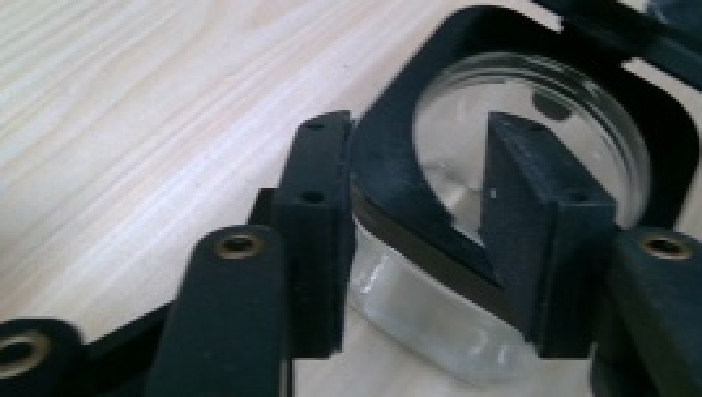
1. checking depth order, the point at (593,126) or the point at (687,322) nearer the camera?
the point at (687,322)
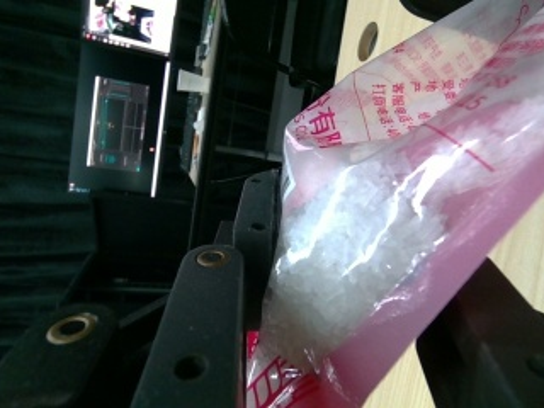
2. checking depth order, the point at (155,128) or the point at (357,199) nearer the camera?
the point at (357,199)
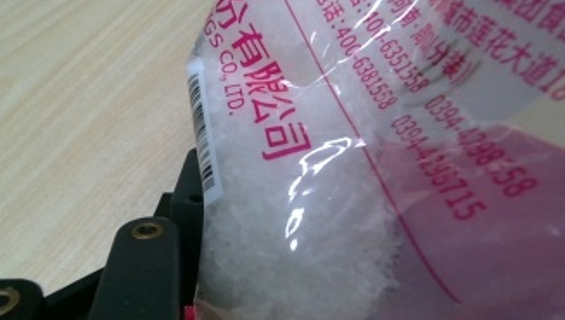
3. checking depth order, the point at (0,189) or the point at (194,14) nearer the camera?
the point at (0,189)
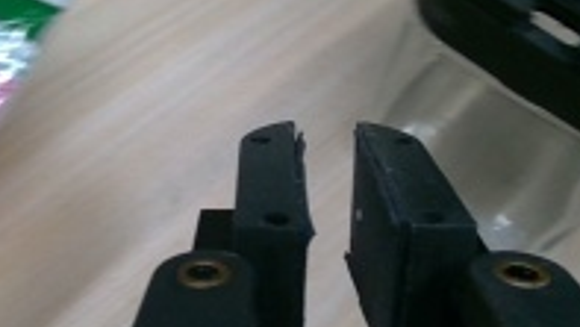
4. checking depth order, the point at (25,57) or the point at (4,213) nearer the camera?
the point at (25,57)
